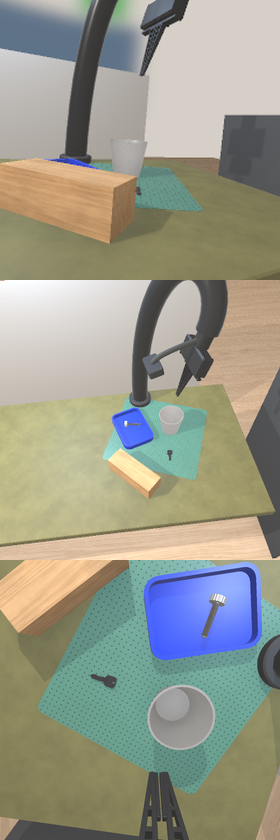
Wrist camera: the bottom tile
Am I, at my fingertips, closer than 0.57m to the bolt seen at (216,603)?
yep

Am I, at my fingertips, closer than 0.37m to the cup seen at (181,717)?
yep

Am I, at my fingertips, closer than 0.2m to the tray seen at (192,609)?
nope

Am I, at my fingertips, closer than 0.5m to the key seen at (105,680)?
yep

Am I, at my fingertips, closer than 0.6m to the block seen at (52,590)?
yep

